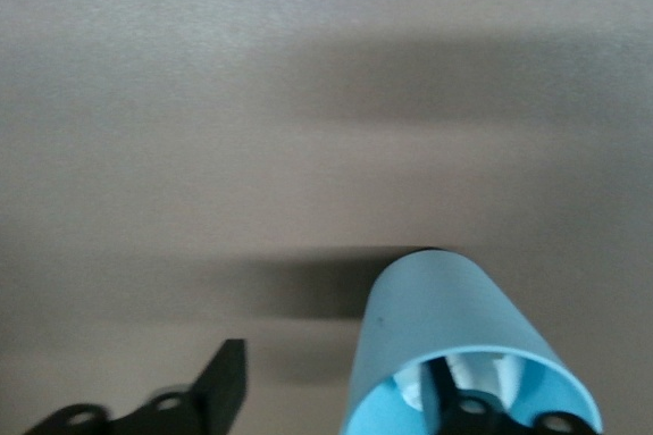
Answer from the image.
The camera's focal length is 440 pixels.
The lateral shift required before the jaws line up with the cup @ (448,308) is 38 mm to the right.
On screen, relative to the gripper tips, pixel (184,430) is lower.
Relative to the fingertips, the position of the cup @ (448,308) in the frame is higher.
